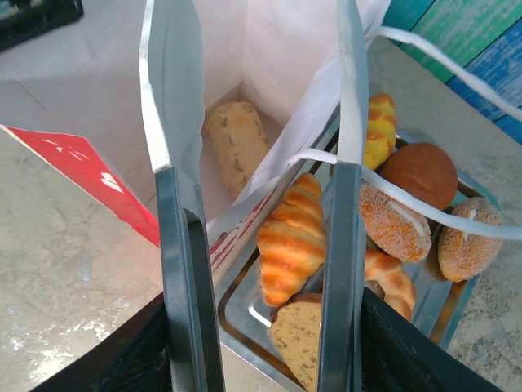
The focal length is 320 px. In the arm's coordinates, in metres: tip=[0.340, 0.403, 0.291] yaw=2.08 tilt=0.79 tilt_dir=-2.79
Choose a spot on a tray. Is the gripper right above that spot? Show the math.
Tray: at (243, 316)
Where the gripper would land: (227, 295)
Gap right in the picture ≈ 0.018 m
Gap up in the picture ≈ -0.023 m
Picture right, in the arm's axes = (cos(yaw), sin(yaw)) = (cos(2.08), sin(2.08)) = (-0.487, 0.873)
Picture up, in the arm's axes = (-sin(yaw), cos(yaw)) = (-0.873, -0.487)
Move = gap right × picture right + gap up × picture up = 0.018 × (-0.487, 0.873) + (-0.023) × (-0.873, -0.487) = (0.011, 0.027) m
Goal = tip + move = (0.340, 0.403) + (0.011, 0.027) = (0.351, 0.430) m
Distance to move = √(0.011² + 0.027²) = 0.029 m
Lined up (within 0.02 m)? 0.029 ≥ 0.02, so no
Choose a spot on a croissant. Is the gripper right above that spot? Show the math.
Croissant: at (290, 236)
Where the gripper would land: (227, 295)
Gap right in the picture ≈ 0.061 m
Gap up in the picture ≈ 0.059 m
Picture right, in the arm's axes = (cos(yaw), sin(yaw)) = (cos(2.08), sin(2.08)) = (-0.487, 0.873)
Picture up, in the arm's axes = (-sin(yaw), cos(yaw)) = (-0.873, -0.487)
Move = gap right × picture right + gap up × picture up = 0.061 × (-0.487, 0.873) + 0.059 × (-0.873, -0.487) = (-0.081, 0.025) m
Goal = tip + move = (0.340, 0.403) + (-0.081, 0.025) = (0.259, 0.428) m
Distance to move = √((-0.081)² + 0.025²) = 0.085 m
Lined up (within 0.02 m)? 0.085 ≥ 0.02, so no
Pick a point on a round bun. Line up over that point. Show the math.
Round bun: at (421, 169)
Where the gripper would land: (227, 295)
Gap right in the picture ≈ 0.224 m
Gap up in the picture ≈ 0.143 m
Picture right, in the arm's axes = (cos(yaw), sin(yaw)) = (cos(2.08), sin(2.08)) = (-0.487, 0.873)
Picture up, in the arm's axes = (-sin(yaw), cos(yaw)) = (-0.873, -0.487)
Move = gap right × picture right + gap up × picture up = 0.224 × (-0.487, 0.873) + 0.143 × (-0.873, -0.487) = (-0.234, 0.126) m
Goal = tip + move = (0.340, 0.403) + (-0.234, 0.126) = (0.106, 0.529) m
Distance to move = √((-0.234)² + 0.126²) = 0.266 m
Already lined up (within 0.02 m)? 0.266 ≥ 0.02, so no
